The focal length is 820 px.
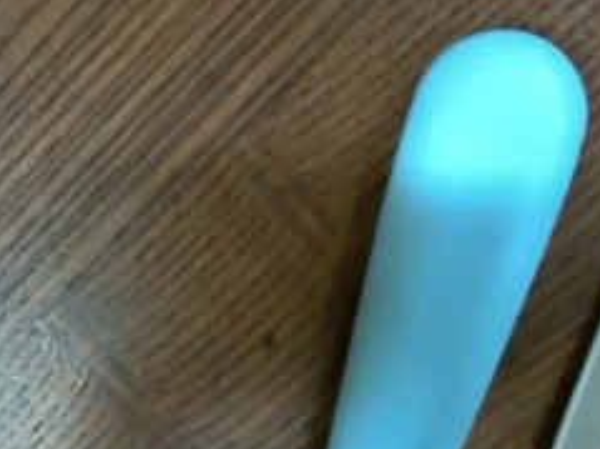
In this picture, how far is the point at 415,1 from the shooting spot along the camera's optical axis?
11.4 centimetres

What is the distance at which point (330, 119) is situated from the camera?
0.116 metres

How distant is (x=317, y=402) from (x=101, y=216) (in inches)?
1.64

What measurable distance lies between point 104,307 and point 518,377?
61 millimetres

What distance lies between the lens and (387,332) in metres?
0.113

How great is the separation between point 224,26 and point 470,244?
45 millimetres

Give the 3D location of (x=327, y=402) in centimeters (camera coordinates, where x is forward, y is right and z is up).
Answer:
(11.9, 0.4, -2.6)

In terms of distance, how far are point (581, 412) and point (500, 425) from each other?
0.011m

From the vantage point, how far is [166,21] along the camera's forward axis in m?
0.114

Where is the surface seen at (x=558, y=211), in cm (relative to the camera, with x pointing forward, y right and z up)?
(11.4, 3.5, 0.1)

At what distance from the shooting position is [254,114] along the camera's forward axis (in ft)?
0.378

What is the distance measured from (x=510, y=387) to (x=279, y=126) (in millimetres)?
50

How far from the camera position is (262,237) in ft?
0.383

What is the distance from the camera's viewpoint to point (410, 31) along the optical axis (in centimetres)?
11.5

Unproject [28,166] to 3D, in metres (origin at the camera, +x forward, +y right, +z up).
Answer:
(0.115, -0.039, 0.008)

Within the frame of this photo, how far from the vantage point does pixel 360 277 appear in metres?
0.118

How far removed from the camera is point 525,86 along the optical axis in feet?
0.363

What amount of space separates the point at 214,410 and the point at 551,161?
0.191ft
